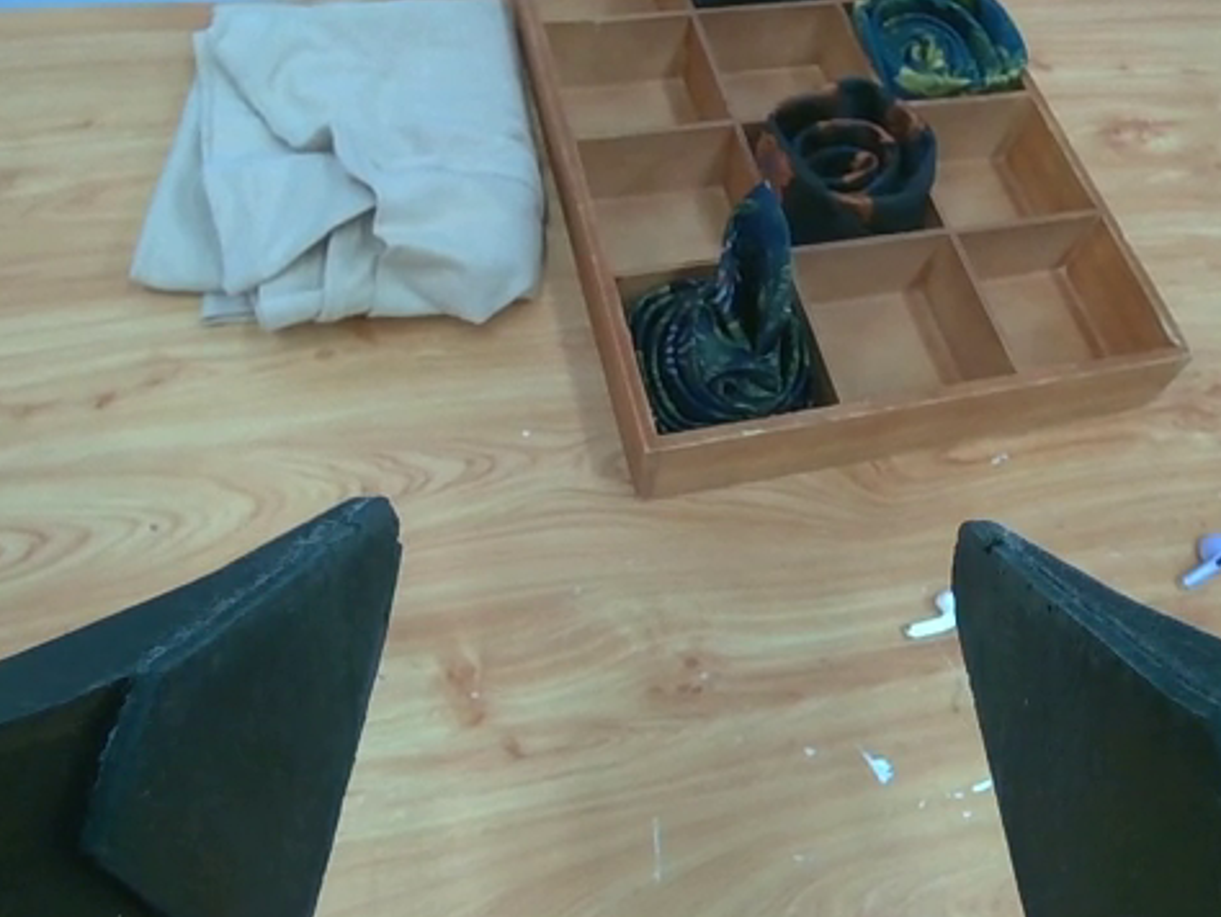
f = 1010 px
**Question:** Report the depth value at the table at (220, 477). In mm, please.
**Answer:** 433 mm

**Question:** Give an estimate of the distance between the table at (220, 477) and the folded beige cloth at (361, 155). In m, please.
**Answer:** 0.15 m

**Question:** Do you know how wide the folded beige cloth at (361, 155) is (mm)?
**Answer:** 182 mm

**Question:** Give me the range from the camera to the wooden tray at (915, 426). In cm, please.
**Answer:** 45 cm

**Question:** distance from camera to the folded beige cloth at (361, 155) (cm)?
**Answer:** 45 cm

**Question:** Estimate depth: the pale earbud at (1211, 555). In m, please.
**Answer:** 0.45 m

